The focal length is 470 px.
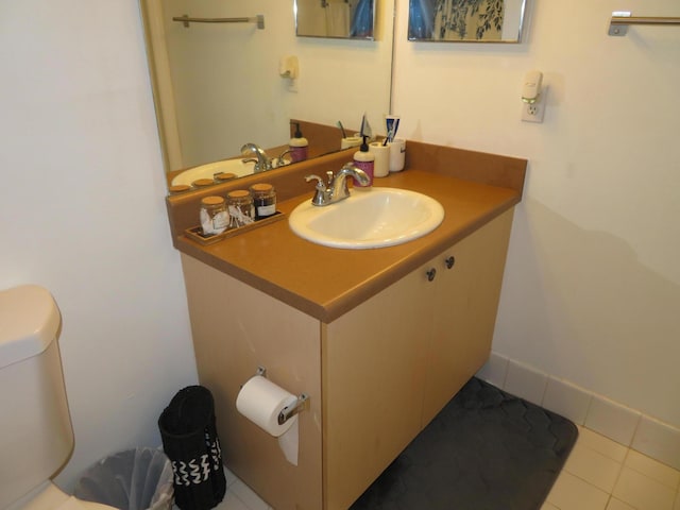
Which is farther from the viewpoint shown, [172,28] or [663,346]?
[663,346]

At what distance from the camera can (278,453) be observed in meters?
1.30

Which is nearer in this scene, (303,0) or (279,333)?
(279,333)

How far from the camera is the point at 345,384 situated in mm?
1109

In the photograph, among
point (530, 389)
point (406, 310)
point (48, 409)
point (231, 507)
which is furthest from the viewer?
point (530, 389)

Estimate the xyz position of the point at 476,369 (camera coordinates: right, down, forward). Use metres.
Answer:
(0.54, 0.45, 1.86)

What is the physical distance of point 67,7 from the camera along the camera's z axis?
3.18 ft

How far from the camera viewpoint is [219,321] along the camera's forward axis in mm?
1289

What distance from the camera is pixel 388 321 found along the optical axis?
1.18 m

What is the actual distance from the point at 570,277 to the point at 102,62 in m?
1.53

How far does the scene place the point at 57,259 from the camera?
1.10 metres

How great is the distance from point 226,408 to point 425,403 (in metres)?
0.63

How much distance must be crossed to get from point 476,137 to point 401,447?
3.54 ft

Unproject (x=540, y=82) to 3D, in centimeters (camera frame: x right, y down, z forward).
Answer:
(62, -53, 146)

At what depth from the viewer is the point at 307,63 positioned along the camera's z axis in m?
1.62

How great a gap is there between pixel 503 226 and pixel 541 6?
2.24 feet

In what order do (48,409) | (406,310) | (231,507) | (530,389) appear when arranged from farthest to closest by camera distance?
(530,389), (231,507), (406,310), (48,409)

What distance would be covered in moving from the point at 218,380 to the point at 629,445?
1.47m

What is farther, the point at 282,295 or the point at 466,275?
the point at 466,275

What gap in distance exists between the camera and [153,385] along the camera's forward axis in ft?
4.63

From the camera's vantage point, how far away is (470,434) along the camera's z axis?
1736mm

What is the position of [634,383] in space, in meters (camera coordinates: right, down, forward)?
(1.02, 0.44, 1.63)

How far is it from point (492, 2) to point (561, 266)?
0.89 m
